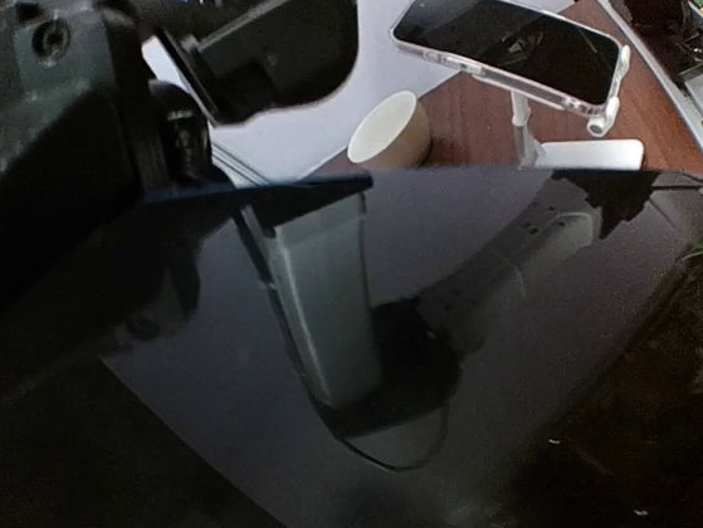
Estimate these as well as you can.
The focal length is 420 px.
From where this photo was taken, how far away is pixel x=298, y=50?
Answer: 14.1 cm
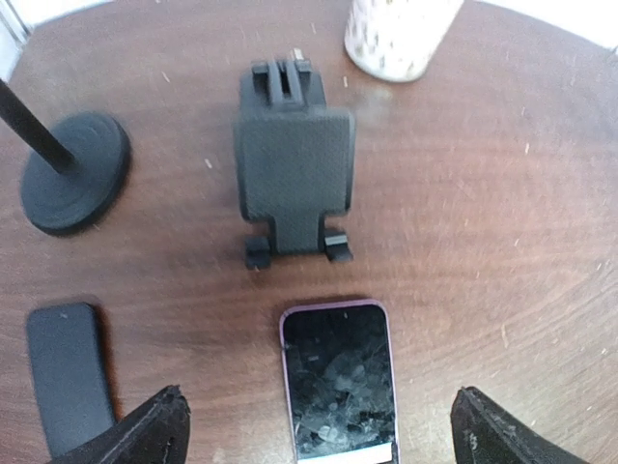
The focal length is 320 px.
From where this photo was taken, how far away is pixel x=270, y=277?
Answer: 21.9 cm
